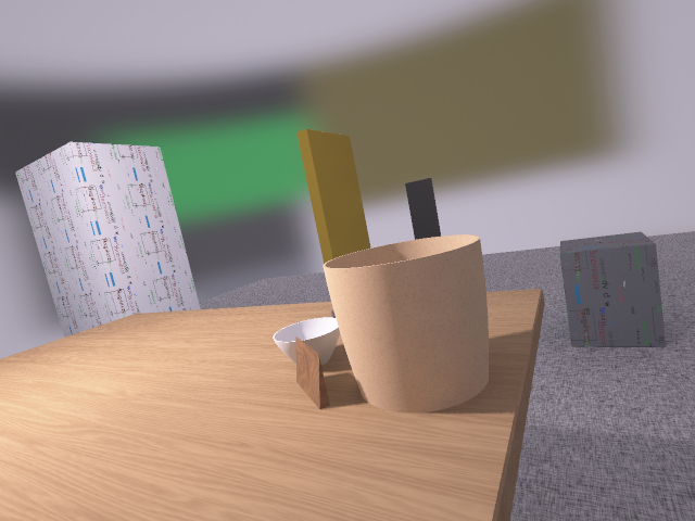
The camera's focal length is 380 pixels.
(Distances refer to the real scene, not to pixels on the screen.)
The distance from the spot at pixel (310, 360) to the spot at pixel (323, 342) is 2.5 inches.
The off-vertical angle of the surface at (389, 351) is 5 deg.
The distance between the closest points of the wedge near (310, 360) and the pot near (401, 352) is 1.0 inches.
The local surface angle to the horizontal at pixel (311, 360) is 79 deg.
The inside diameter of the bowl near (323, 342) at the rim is 3.5 inches.
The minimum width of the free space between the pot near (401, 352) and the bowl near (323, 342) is 1.7 inches.
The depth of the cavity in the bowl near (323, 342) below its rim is 1.7 inches.
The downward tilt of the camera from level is 7 deg.
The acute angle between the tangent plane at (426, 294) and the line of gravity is 2 deg.
